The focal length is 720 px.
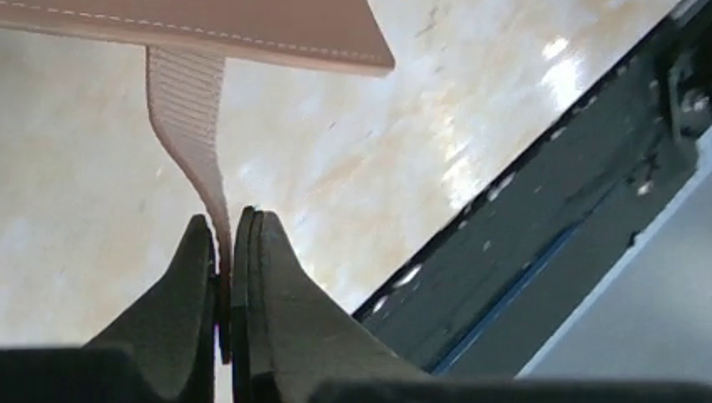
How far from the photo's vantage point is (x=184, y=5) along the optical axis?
132 millimetres

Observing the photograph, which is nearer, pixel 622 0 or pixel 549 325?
pixel 622 0

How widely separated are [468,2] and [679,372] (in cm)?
40.0

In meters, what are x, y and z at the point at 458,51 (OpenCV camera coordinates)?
(0.041, -0.061, 0.297)

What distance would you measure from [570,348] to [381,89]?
240 mm

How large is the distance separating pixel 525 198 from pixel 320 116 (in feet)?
0.474

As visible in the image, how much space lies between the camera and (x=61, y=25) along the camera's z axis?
115 millimetres

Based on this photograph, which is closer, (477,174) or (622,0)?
(477,174)

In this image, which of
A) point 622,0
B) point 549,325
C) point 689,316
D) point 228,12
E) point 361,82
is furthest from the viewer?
point 689,316

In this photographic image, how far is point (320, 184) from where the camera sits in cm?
27.1

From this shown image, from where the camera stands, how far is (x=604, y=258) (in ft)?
1.427

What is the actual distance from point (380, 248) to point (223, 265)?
19.3cm

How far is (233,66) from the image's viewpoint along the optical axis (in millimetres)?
225

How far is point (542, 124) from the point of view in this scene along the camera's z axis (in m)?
0.356

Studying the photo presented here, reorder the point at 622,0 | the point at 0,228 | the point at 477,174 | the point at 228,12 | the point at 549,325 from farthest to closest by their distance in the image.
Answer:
the point at 549,325, the point at 622,0, the point at 477,174, the point at 0,228, the point at 228,12

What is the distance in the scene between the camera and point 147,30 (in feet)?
0.410

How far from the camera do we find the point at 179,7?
131mm

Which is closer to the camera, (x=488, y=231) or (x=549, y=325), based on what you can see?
(x=488, y=231)

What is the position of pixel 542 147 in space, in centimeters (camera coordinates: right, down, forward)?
(8.7, -2.6, 36.1)

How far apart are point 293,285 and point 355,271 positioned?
0.195 metres

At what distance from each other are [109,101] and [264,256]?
10.4 centimetres

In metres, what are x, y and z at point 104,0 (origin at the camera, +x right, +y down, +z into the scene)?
(-0.045, -0.036, 0.122)

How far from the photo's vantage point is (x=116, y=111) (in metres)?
0.203
